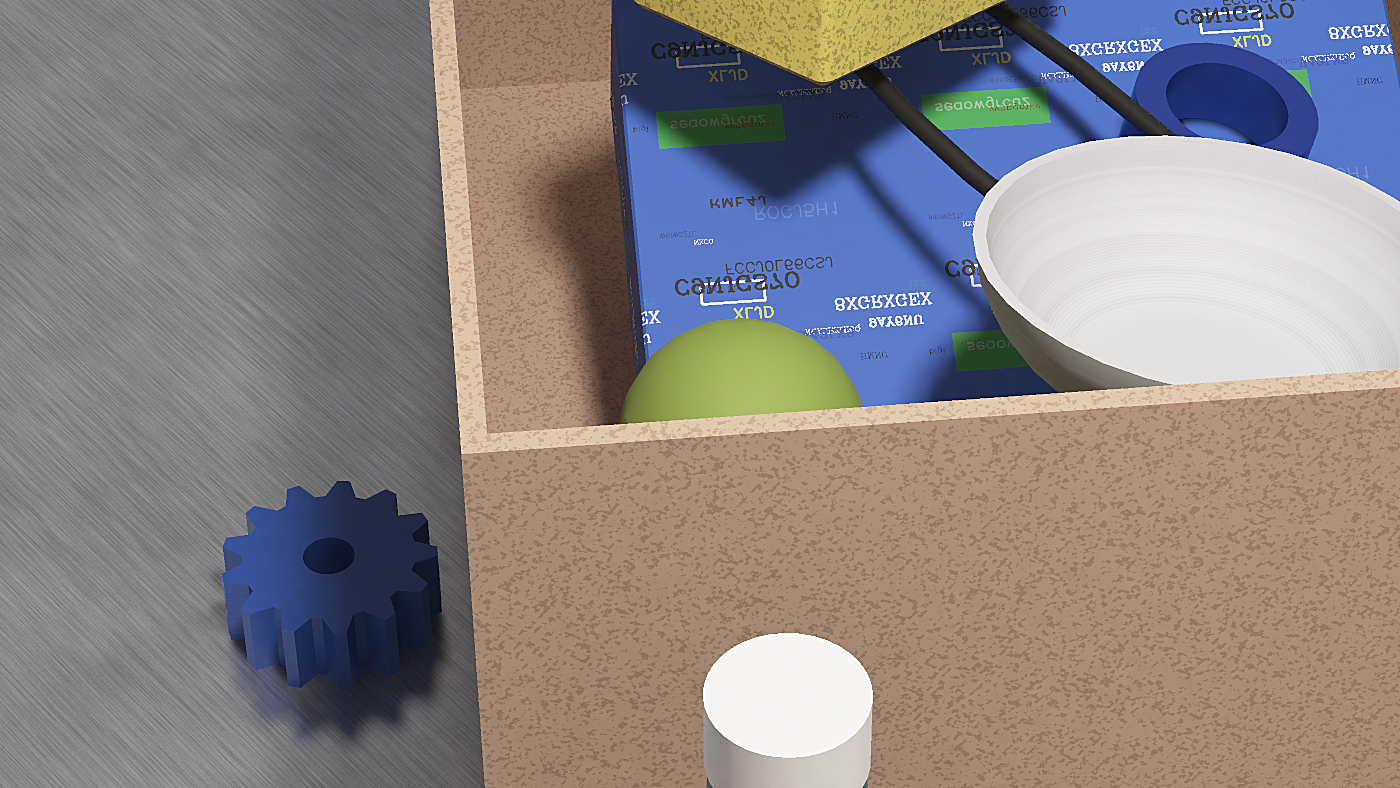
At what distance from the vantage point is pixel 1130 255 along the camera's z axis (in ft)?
2.937

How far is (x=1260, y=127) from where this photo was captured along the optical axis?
3.236 feet

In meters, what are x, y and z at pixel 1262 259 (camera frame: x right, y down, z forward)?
(0.132, -0.032, 0.896)

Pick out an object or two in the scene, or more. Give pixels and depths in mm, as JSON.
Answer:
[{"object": "bowl", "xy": [1189, 265], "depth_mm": 897}]

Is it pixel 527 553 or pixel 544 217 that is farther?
pixel 544 217

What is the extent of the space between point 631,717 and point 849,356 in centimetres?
19.9

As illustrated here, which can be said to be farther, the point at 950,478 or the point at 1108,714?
the point at 1108,714

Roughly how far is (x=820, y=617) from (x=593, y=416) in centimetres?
29.5

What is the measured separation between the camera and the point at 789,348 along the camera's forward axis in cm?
83.3

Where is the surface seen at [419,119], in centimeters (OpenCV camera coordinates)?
(-8.6, -8.4, 116.6)

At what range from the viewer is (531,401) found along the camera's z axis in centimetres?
106.6

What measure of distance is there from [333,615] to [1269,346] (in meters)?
0.256

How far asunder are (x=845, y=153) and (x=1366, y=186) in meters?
0.157

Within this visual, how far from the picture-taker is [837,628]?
0.777 metres

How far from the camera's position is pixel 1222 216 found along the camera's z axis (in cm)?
89.9

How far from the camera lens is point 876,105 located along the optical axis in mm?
996

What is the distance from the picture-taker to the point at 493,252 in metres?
1.114

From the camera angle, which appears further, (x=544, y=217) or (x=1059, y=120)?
(x=544, y=217)
